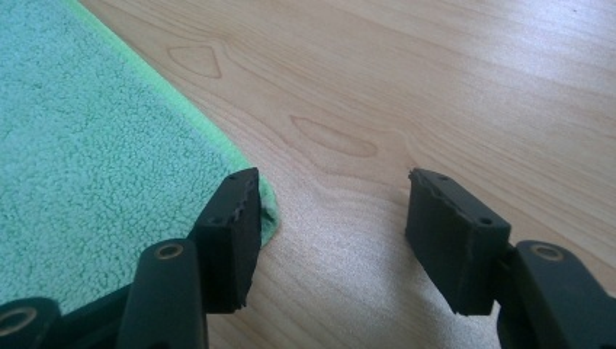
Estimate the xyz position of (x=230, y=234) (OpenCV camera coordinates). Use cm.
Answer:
(-1.6, 1.3, 6.6)

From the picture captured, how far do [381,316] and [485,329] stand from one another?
0.03 m

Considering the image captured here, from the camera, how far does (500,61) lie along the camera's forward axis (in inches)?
5.37

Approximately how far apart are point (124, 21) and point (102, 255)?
0.389 ft

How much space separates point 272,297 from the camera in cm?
10.1

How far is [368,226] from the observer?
10.9 cm

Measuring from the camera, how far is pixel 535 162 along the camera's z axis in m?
0.12

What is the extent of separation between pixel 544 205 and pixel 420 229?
0.06 m

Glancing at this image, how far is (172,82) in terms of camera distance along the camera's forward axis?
0.14 meters

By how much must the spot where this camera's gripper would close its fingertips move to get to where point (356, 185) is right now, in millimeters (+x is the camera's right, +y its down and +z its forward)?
(9, -2, 3)

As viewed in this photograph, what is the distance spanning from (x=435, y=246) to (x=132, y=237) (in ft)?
0.28

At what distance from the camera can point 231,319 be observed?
99 millimetres

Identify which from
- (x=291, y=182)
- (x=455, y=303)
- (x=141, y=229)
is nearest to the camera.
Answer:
(x=455, y=303)

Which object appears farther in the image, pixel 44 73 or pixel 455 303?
pixel 44 73

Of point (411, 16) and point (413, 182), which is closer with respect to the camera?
point (413, 182)

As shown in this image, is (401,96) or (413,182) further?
(401,96)

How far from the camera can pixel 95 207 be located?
97 millimetres

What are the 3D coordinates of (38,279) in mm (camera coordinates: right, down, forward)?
(-79, 31, 92)

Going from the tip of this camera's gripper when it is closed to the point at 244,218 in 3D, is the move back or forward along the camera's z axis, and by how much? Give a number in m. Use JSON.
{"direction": "back", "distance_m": 0.037}

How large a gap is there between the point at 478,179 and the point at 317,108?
67mm

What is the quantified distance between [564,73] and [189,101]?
159 mm

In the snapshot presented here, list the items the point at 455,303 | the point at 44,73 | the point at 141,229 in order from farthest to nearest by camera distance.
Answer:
the point at 44,73 → the point at 141,229 → the point at 455,303

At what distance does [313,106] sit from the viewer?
12.9 cm

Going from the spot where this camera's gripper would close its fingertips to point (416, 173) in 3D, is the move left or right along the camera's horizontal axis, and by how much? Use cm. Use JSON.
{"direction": "right", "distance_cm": 2.2}

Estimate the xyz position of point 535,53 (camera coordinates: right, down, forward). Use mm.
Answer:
(100, -53, 138)

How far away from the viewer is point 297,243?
0.11m

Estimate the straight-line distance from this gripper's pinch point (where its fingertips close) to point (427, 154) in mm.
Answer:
40
